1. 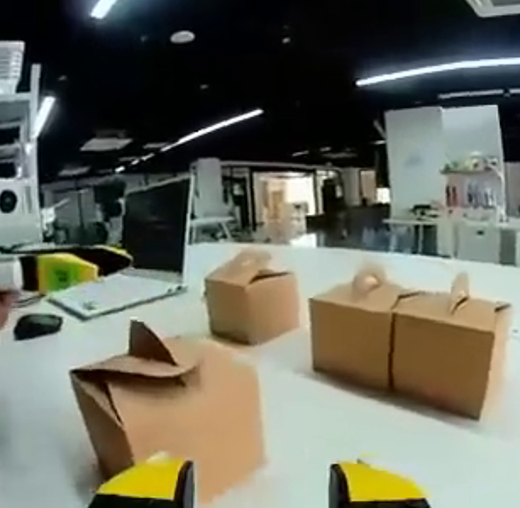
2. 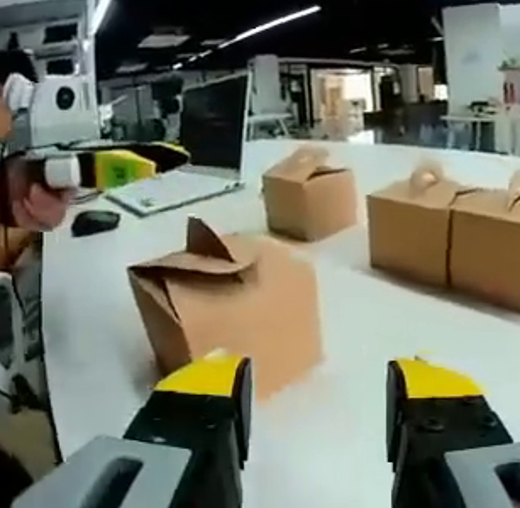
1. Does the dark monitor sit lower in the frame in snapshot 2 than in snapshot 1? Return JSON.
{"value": "no"}
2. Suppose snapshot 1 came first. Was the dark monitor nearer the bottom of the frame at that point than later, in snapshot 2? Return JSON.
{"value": "yes"}
